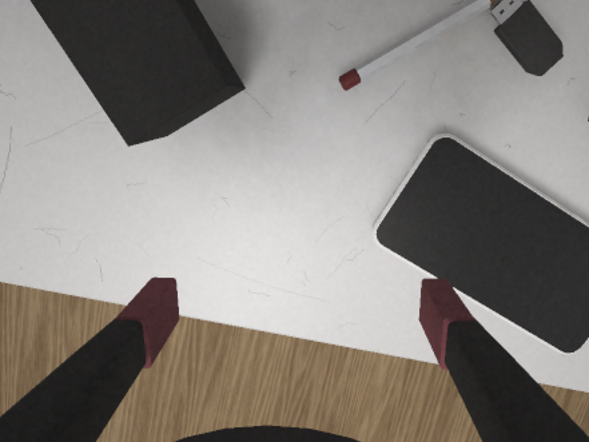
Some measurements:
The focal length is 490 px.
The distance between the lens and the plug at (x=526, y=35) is 25.0 centimetres.
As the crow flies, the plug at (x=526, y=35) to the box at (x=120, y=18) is 19.5 centimetres.
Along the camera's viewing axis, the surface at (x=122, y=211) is 28.5 centimetres out.
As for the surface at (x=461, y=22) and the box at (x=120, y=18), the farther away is the surface at (x=461, y=22).
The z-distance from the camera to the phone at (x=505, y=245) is 27.5 centimetres.
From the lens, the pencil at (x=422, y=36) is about 25.1 centimetres away.
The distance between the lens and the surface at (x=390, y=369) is 101.4 centimetres.
